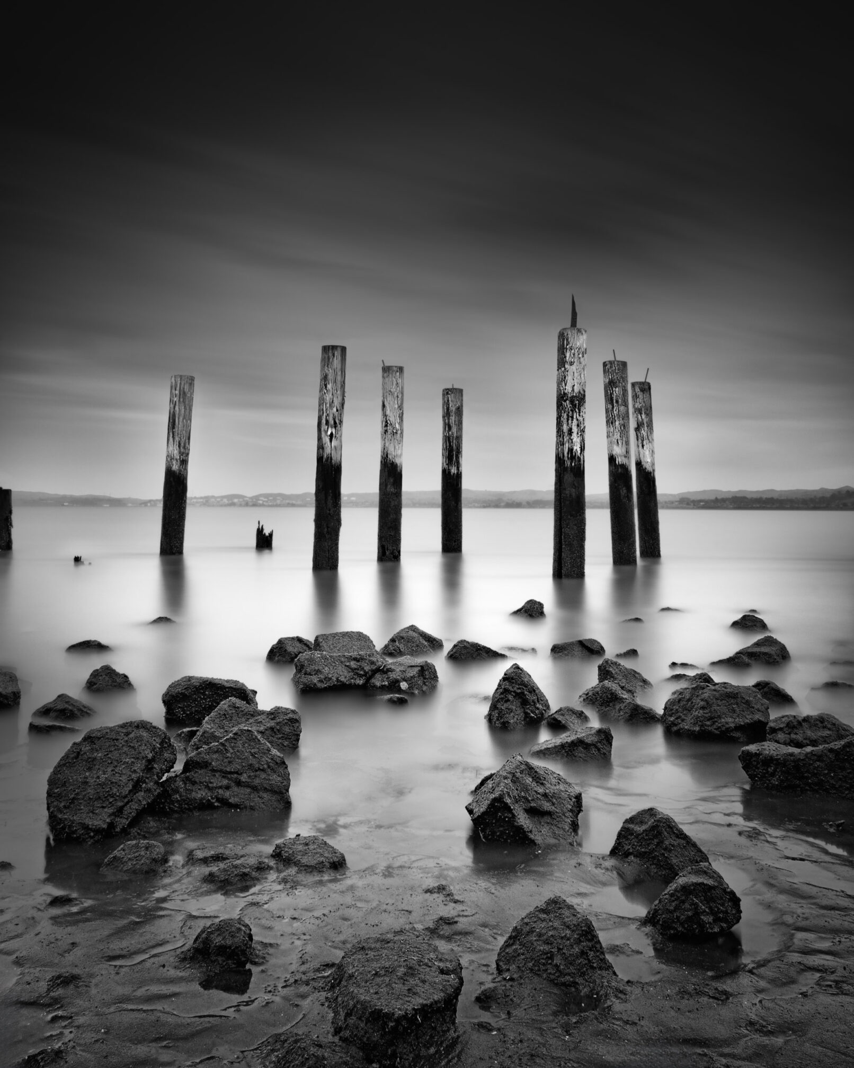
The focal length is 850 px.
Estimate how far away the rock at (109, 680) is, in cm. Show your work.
Edge pixels: (85, 687), (131, 682)
Real size ≈ 31.8 cm
Size in the image = √((131 - 85)² + (687 - 682)²) = 46 px
Distance from the camera = focal length × real size / size in the image = 850 × 31.8 / 46 = 587.6 cm
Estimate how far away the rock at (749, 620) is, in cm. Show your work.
Edge pixels: (730, 624), (767, 625)
Real size ≈ 38.4 cm
Size in the image = √((767 - 730)² + (625 - 624)²) = 37 px
Distance from the camera = focal length × real size / size in the image = 850 × 38.4 / 37 = 882.2 cm
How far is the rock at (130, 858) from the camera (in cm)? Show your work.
Edge pixels: (107, 856), (166, 860)
Real size ≈ 19.6 cm
Size in the image = √((166 - 107)² + (860 - 856)²) = 59 px
Distance from the camera = focal length × real size / size in the image = 850 × 19.6 / 59 = 282.4 cm
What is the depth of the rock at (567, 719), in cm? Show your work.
Edge pixels: (546, 717), (589, 720)
Real size ≈ 23.6 cm
Size in the image = √((589 - 546)² + (720 - 717)²) = 43 px
Distance from the camera = focal length × real size / size in the image = 850 × 23.6 / 43 = 466.5 cm
